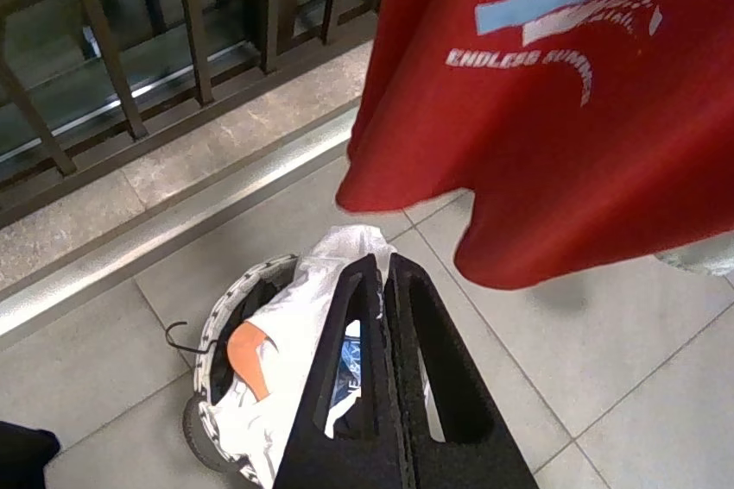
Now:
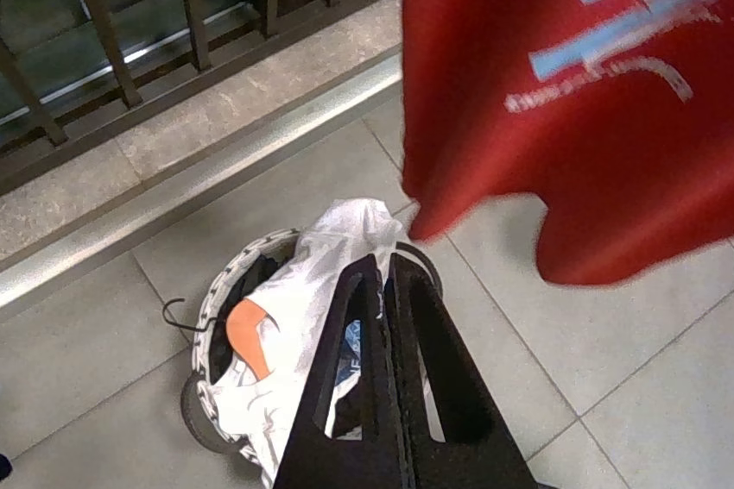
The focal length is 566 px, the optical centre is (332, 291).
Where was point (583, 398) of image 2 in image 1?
[577, 420]
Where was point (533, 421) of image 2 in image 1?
[528, 443]
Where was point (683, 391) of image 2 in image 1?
[675, 413]
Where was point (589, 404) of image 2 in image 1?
[583, 426]
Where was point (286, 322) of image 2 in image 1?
[285, 344]
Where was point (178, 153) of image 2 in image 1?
[181, 183]
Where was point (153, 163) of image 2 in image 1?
[157, 192]
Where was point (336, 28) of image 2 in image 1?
[332, 65]
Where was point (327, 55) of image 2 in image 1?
[324, 90]
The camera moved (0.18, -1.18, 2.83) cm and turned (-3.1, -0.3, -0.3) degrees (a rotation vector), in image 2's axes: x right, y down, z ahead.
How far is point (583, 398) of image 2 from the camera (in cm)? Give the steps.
In image 1: (577, 420)
Lens distortion: small
With the camera's turn undone = (577, 420) rotated by (3.1, 0.3, 0.3) degrees = (577, 390)
Shift in y = 390 - 398 = -8 px, too small to triangulate
Depth: about 118.1 cm
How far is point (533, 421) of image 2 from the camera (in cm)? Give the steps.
In image 1: (528, 443)
Lens distortion: small
With the camera's turn undone = (528, 443) rotated by (3.1, 0.3, 0.3) degrees = (528, 412)
Shift in y = 412 - 421 = -9 px, too small to triangulate
Depth: about 115.3 cm
